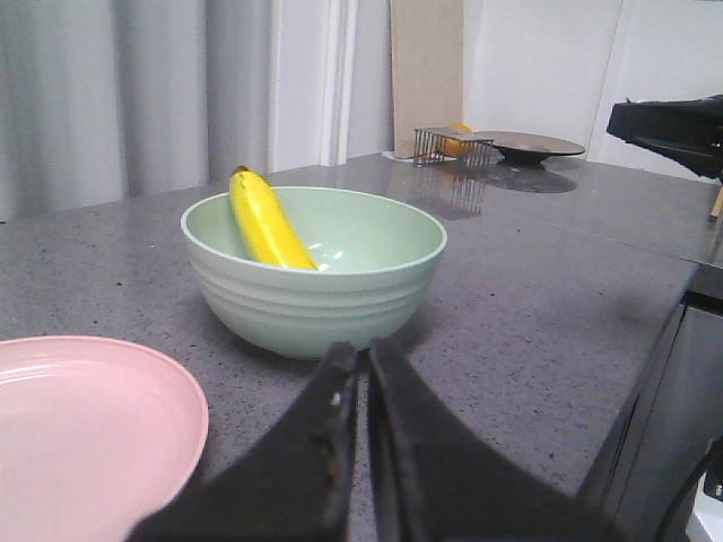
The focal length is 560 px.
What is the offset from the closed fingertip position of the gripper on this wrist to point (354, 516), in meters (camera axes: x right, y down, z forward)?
(-0.004, 0.106, 0.174)

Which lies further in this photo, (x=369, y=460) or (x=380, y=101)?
(x=380, y=101)

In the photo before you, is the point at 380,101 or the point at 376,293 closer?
the point at 376,293

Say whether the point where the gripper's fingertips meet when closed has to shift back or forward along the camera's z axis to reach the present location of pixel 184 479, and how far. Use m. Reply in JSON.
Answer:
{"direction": "forward", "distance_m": 0.146}

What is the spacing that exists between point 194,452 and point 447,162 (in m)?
0.977

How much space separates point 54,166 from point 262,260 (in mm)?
408

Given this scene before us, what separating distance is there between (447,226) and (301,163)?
0.341 m

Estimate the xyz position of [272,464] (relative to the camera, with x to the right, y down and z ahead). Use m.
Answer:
(-0.011, 0.026, 0.067)

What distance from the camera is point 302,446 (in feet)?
0.235

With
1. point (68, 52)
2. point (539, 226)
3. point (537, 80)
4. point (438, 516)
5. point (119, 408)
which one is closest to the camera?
point (438, 516)

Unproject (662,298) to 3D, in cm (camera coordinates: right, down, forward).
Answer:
(32.5, 5.4, 60.8)

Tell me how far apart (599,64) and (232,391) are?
46.14 inches

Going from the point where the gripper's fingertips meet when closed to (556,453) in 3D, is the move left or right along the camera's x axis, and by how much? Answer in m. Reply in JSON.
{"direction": "right", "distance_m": 0.122}

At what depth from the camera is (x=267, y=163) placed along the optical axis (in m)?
0.933

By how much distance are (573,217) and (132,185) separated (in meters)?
0.653

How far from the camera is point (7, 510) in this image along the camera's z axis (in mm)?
266

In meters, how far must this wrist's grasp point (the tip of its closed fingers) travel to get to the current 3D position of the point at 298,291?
0.223

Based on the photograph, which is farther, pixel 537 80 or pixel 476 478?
pixel 537 80

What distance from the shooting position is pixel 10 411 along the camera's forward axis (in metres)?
0.328

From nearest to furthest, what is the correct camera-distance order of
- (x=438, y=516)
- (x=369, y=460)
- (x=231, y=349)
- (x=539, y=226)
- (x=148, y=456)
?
(x=438, y=516) → (x=369, y=460) → (x=148, y=456) → (x=231, y=349) → (x=539, y=226)

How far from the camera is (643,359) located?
47.6cm

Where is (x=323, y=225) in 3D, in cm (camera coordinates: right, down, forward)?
(-3.6, -2.2, 51.8)

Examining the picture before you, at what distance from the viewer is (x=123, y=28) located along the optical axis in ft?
2.288

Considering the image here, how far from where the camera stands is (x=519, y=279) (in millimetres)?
615

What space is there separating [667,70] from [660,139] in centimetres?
95.4

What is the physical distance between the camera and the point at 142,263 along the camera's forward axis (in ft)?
1.811

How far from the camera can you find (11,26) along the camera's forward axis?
601 mm
